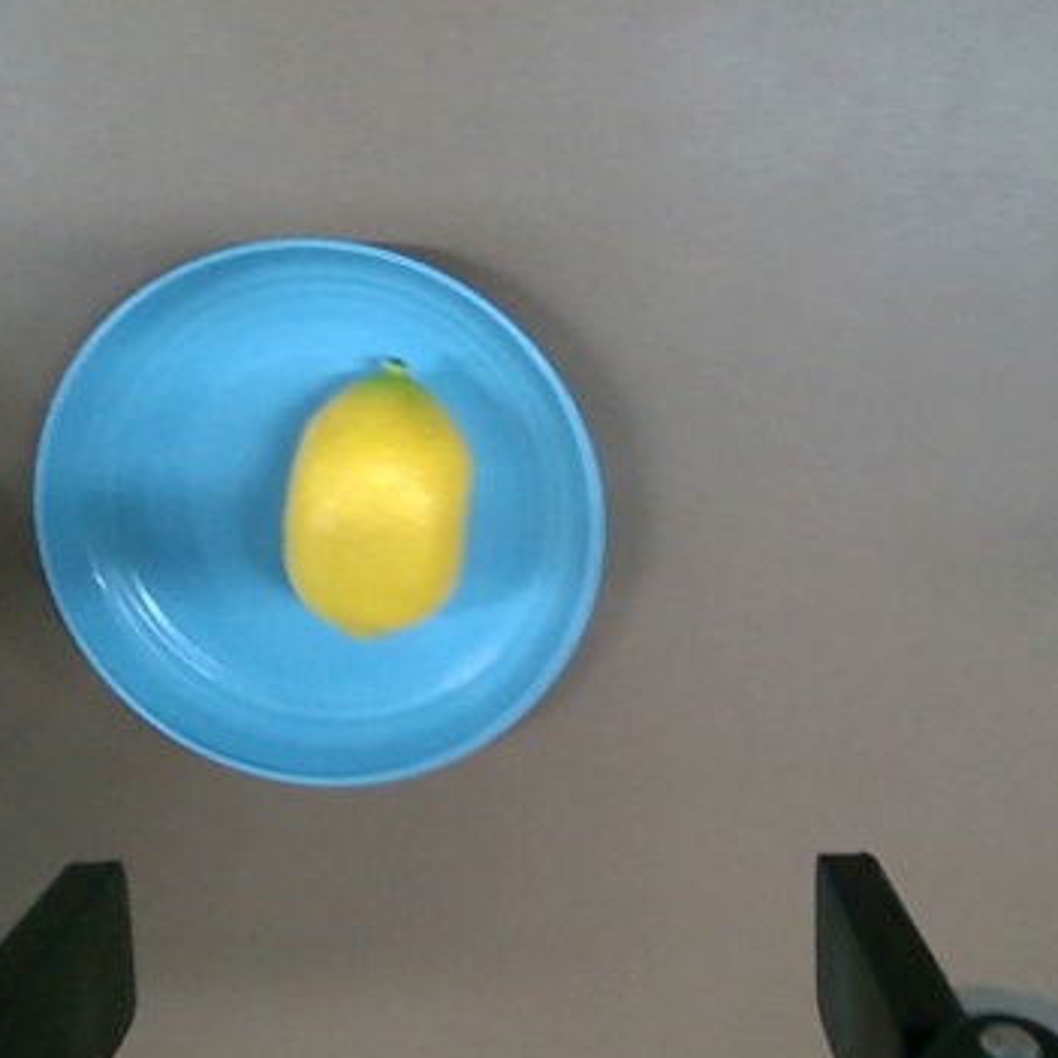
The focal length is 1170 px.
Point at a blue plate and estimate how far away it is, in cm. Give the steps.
Location: (179, 411)
Opposite edges: (37, 512), (601, 512)
Size in the image = 601 - 37 = 564 px
Actual size: about 19.7 cm
Distance from the camera = focal length * actual size / size in the image = 1170 * 19.7 / 564 = 40.9 cm
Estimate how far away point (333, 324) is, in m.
0.406
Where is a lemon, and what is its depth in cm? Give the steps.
Location: (381, 471)
Opposite edges: (364, 638), (391, 359)
Size in the image = sqrt((391 - 364)^2 + (638 - 359)^2) = 280 px
Actual size: about 9.2 cm
Distance from the camera = focal length * actual size / size in the image = 1170 * 9.2 / 280 = 38.4 cm
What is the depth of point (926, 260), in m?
0.407
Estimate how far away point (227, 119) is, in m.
0.402
